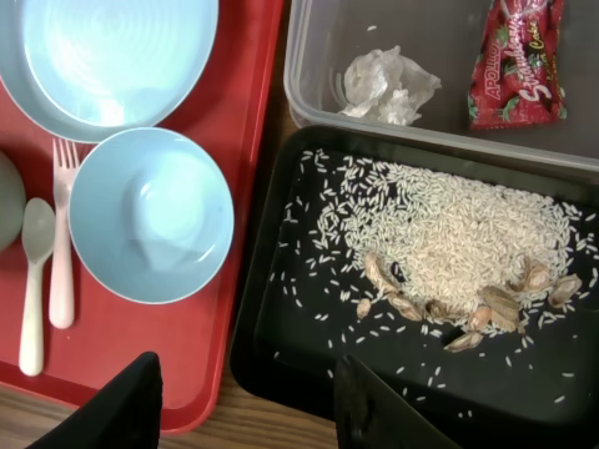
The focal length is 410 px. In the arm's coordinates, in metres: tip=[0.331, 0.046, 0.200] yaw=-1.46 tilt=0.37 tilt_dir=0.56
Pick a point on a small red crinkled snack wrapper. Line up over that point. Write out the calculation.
Small red crinkled snack wrapper: at (516, 99)
Where the gripper would land: (296, 244)
Error right in the picture: about 0.136 m
Error up in the picture: about 0.098 m
Picture right, in the arm's axes = (cos(yaw), sin(yaw)) = (cos(-1.46), sin(-1.46)) = (0.111, -0.994)
Picture up, in the arm's axes = (-sin(yaw), cos(yaw)) = (0.994, 0.111)
Move = error right * picture right + error up * picture up = 0.136 * (0.111, -0.994) + 0.098 * (0.994, 0.111) = (0.113, -0.124) m
Target = tip + move = (0.331, 0.046) + (0.113, -0.124) = (0.444, -0.078) m
Distance to move = sqrt(0.113^2 + (-0.124)^2) = 0.168 m
Lined up to begin with (within 0.02 m)? 0.168 >= 0.02, so no
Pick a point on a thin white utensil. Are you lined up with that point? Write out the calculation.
Thin white utensil: at (66, 154)
Where the gripper would land: (296, 244)
Error right in the picture: about -0.184 m
Error up in the picture: about 0.069 m
Picture right, in the arm's axes = (cos(yaw), sin(yaw)) = (cos(-1.46), sin(-1.46)) = (0.111, -0.994)
Picture up, in the arm's axes = (-sin(yaw), cos(yaw)) = (0.994, 0.111)
Move = error right * picture right + error up * picture up = -0.184 * (0.111, -0.994) + 0.069 * (0.994, 0.111) = (0.048, 0.191) m
Target = tip + move = (0.331, 0.046) + (0.048, 0.191) = (0.379, 0.237) m
Distance to move = sqrt(0.048^2 + 0.191^2) = 0.197 m
Lined up (within 0.02 m)? 0.197 >= 0.02, so no
